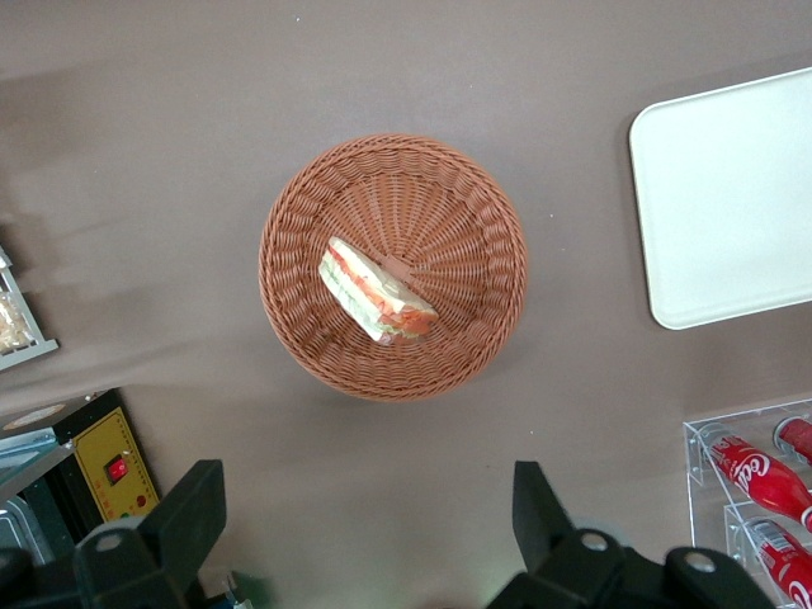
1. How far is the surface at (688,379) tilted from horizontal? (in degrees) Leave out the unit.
0
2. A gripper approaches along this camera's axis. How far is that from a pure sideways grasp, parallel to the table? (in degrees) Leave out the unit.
79
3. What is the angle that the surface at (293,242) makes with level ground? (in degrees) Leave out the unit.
52
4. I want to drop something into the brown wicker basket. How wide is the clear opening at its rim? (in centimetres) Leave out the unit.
27
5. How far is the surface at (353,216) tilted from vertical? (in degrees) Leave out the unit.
89
